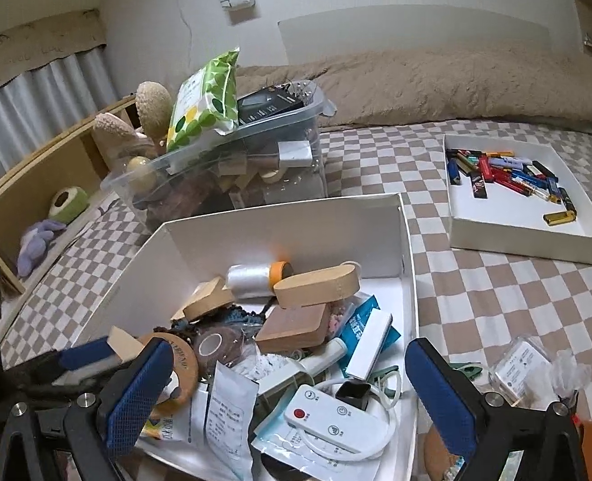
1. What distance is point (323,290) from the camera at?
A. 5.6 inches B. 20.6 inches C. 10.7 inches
C. 10.7 inches
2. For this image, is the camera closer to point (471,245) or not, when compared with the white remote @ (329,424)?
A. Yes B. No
B. No
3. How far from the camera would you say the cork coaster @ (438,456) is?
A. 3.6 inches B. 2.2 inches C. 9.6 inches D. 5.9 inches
D. 5.9 inches
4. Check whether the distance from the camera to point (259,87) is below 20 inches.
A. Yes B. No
B. No
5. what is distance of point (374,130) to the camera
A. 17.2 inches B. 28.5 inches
B. 28.5 inches
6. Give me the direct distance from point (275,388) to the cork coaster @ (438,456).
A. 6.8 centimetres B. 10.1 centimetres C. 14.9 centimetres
C. 14.9 centimetres
